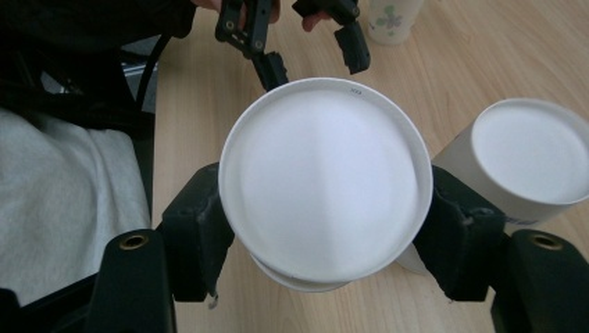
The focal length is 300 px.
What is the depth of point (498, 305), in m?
0.069
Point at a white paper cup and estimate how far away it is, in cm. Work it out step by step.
Location: (325, 185)
Edges: (232, 227), (418, 134)
Apparent size = √((418 − 232)² + (227 − 134)²) = 208 px
Real size ≈ 5.3 cm
Distance from the camera = focal length × real size ÷ apparent size = 300 × 5.3 ÷ 208 = 7.6 cm
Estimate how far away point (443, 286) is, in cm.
7.8
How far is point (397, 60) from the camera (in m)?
0.378
